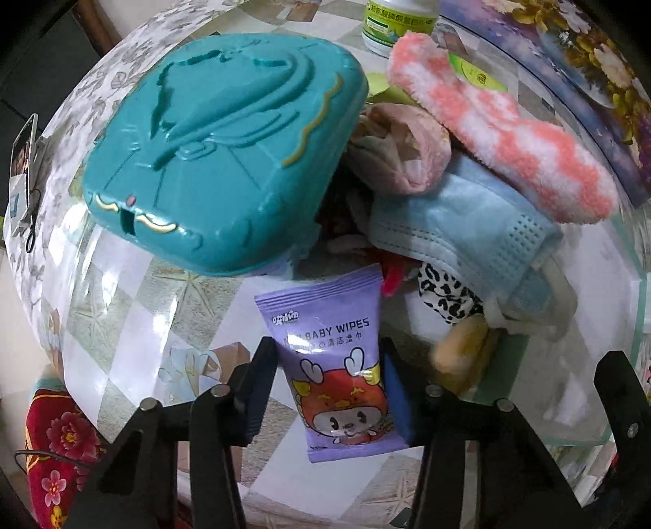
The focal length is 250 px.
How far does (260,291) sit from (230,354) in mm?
37

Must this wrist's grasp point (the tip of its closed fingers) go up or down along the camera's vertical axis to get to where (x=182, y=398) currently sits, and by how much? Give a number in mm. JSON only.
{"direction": "down", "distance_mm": 37}

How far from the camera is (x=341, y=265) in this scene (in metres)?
0.12

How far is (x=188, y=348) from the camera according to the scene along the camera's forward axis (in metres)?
0.12

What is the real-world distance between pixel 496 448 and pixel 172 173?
0.11 metres

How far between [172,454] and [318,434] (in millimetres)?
69

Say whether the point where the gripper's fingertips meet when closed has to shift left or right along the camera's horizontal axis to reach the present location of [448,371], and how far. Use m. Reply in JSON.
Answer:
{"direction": "right", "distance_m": 0.057}

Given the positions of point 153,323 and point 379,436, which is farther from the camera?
point 153,323

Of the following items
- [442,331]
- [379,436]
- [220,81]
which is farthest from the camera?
[442,331]

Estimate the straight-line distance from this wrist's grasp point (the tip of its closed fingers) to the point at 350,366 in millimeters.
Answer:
33

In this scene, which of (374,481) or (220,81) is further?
(374,481)

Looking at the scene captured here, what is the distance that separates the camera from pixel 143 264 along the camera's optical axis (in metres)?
0.13

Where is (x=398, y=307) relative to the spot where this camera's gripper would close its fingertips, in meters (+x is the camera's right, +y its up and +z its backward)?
(0.039, 0.021, 0.006)

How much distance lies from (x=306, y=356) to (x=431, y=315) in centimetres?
7.0

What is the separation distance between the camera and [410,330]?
12.4cm

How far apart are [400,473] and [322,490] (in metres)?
0.05

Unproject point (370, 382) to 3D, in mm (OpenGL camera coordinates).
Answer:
(20, -44, -99)

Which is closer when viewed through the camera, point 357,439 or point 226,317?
point 357,439

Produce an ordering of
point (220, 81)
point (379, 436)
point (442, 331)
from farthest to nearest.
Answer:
point (442, 331), point (379, 436), point (220, 81)

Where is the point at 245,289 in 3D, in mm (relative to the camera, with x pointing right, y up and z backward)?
(-42, -5, -129)

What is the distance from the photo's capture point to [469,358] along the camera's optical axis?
0.315ft

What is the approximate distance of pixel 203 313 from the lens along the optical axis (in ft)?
0.42

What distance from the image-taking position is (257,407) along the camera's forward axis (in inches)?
3.05

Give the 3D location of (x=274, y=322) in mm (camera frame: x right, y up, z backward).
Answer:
(-21, -18, -103)

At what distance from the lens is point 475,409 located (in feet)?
0.21

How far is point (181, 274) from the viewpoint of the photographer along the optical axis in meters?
0.13
